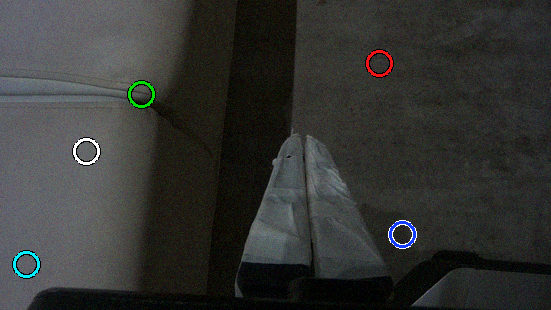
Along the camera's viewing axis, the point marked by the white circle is 236 millimeters out.
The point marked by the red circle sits 719 millimeters from the camera.
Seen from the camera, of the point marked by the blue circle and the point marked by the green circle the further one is the point marked by the blue circle.
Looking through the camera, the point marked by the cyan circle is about 210 millimeters away.
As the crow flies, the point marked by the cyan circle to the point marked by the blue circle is 636 millimeters.
